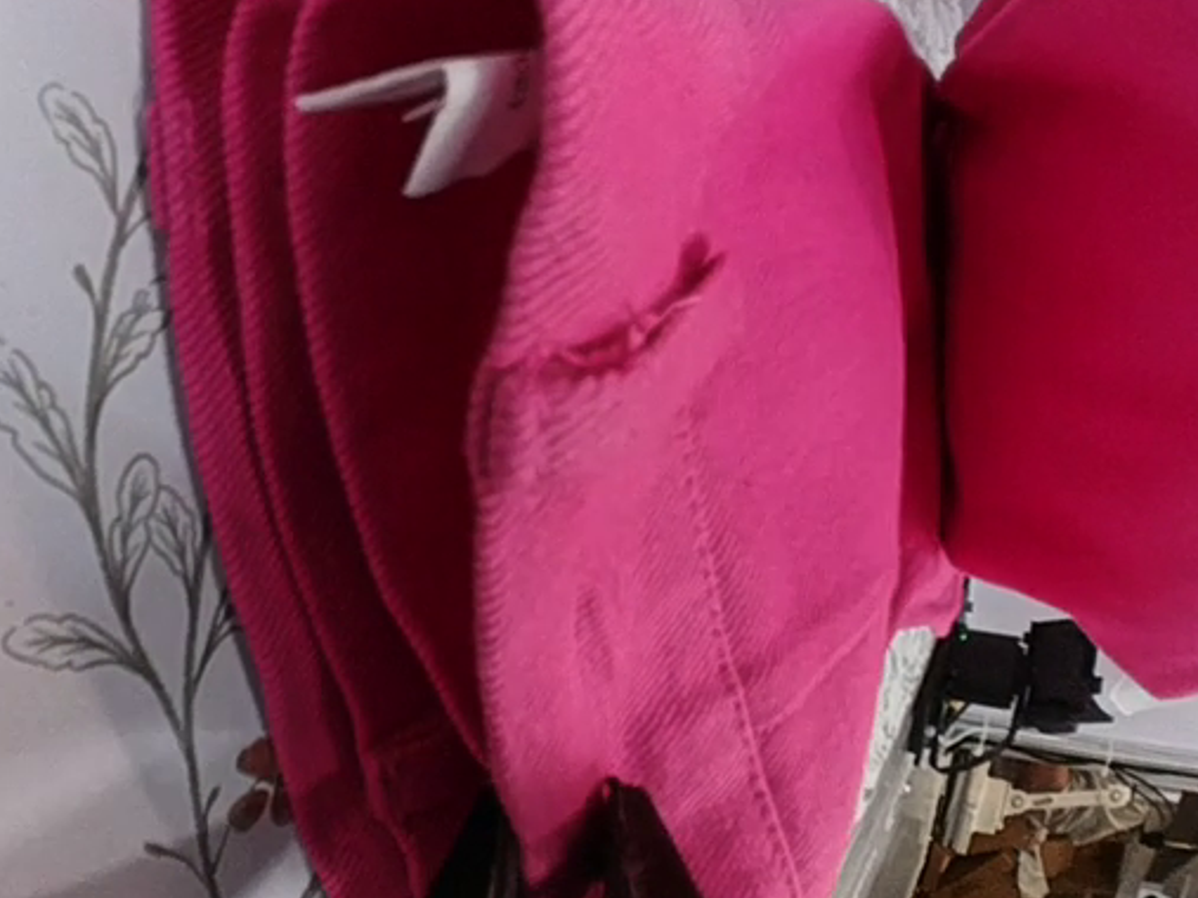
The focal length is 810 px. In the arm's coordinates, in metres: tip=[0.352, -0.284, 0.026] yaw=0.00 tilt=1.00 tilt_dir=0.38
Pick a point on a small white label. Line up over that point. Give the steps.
Small white label: at (480, 100)
Where the gripper would land: (416, 752)
Offset right in the picture ≈ -0.014 m, after correcting for the viewing angle (in raw pixels, the point is right of the landing spot)
Offset up in the picture ≈ 0.082 m
Picture right, in the arm's axes = (cos(yaw), sin(yaw)) = (cos(0.00), sin(0.00)) = (1.000, 0.000)
Picture up, in the arm's axes = (-sin(yaw), cos(yaw)) = (0.000, 1.000)
Move = offset right × picture right + offset up × picture up = -0.014 × (1.000, 0.000) + 0.082 × (0.000, 1.000) = (-0.014, 0.082) m
Goal = tip + move = (0.352, -0.284) + (-0.014, 0.082) = (0.338, -0.202) m
Distance to move = √((-0.014)² + 0.082²) = 0.083 m
Lined up already (within 0.02 m)? 0.083 ≥ 0.02, so no
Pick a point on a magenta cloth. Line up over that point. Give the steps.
Magenta cloth: at (1130, 88)
Where the gripper would land: (416, 752)
Offset right in the picture ≈ 0.121 m
Offset up in the picture ≈ 0.115 m
Picture right, in the arm's axes = (cos(yaw), sin(yaw)) = (cos(0.00), sin(0.00)) = (1.000, 0.000)
Picture up, in the arm's axes = (-sin(yaw), cos(yaw)) = (0.000, 1.000)
Move = offset right × picture right + offset up × picture up = 0.121 × (1.000, 0.000) + 0.115 × (0.000, 1.000) = (0.121, 0.115) m
Goal = tip + move = (0.352, -0.284) + (0.121, 0.115) = (0.473, -0.169) m
Distance to move = √(0.121² + 0.115²) = 0.167 m
Lined up already (within 0.02 m)? 0.167 ≥ 0.02, so no
